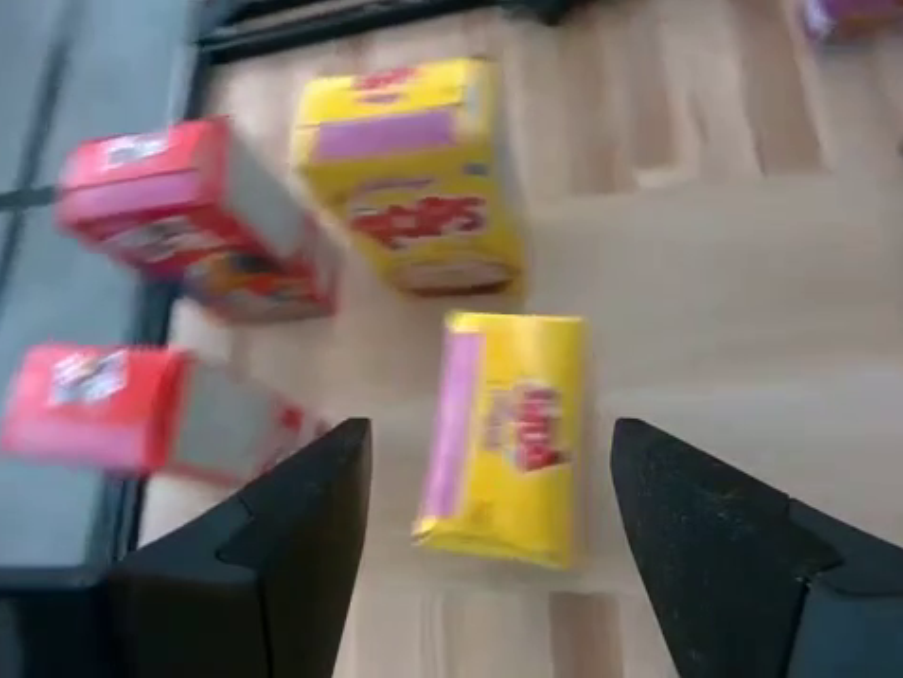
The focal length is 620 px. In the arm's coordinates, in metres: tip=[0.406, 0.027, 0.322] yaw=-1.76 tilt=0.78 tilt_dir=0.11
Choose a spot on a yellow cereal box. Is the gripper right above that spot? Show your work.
Yellow cereal box: pixel (498, 500)
Where the gripper would land: (549, 499)
Offset right in the image: about -0.013 m
Offset up in the image: about 0.000 m
Image right, in the arm's axes = (cos(yaw), sin(yaw)) = (cos(-1.76), sin(-1.76)) = (-0.188, -0.982)
Image up, in the arm's axes = (-sin(yaw), cos(yaw)) = (0.982, -0.188)
Move = offset right * image right + offset up * image up = -0.013 * (-0.188, -0.982) + 0.000 * (0.982, -0.188) = (0.002, 0.013) m
Goal = tip + move = (0.406, 0.027) + (0.002, 0.013) = (0.408, 0.040) m
Length of the move = sqrt(0.002^2 + 0.013^2) = 0.013 m
Lined up (within 0.02 m)? 0.013 < 0.02, so yes
